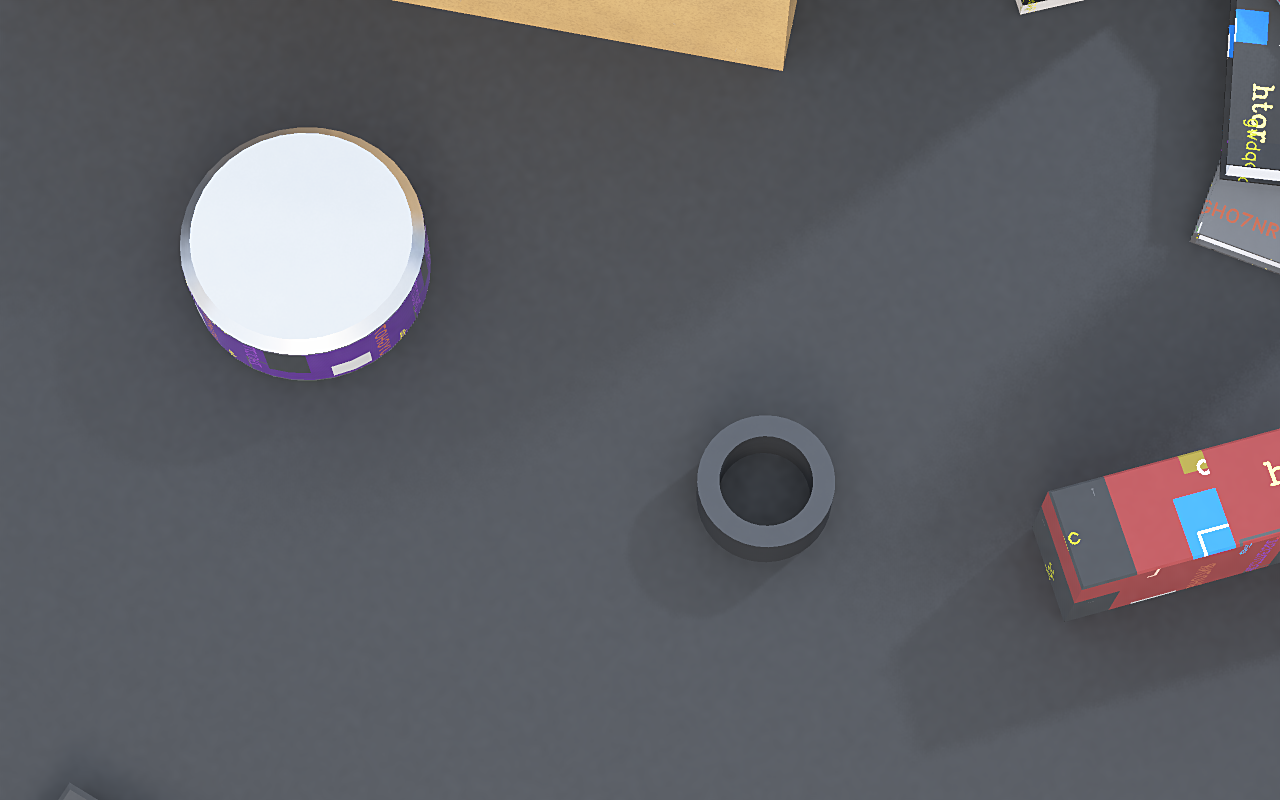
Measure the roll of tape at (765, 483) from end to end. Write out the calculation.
Physical size ≈ 5.0 cm
Edges: (761, 561), (769, 416)
Size in pixels = √((769 − 761)² + (561 − 416)²) = 145 px
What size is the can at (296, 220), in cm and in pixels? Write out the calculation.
Physical size ≈ 8.8 cm
Edges: (270, 133), (342, 374)
Size in pixels = √((342 − 270)² + (374 − 133)²) = 252 px
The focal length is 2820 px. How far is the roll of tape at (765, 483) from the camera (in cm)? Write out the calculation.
Depth = focal length × physical size ÷ size in pixels = 2820 × 5.0 ÷ 145 = 97.2 cm
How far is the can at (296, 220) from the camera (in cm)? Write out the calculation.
Depth = focal length × physical size ÷ size in pixels = 2820 × 8.8 ÷ 252 = 98.5 cm
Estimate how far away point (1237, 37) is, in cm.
100.7
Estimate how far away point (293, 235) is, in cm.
97.2
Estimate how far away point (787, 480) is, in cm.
97.9
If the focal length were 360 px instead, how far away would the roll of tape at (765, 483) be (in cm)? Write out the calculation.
Depth = focal length × physical size ÷ size in pixels = 360 × 5.0 ÷ 145 = 12.4 cm
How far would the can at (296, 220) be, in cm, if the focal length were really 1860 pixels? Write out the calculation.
Depth = focal length × physical size ÷ size in pixels = 1860 × 8.8 ÷ 252 = 65.0 cm
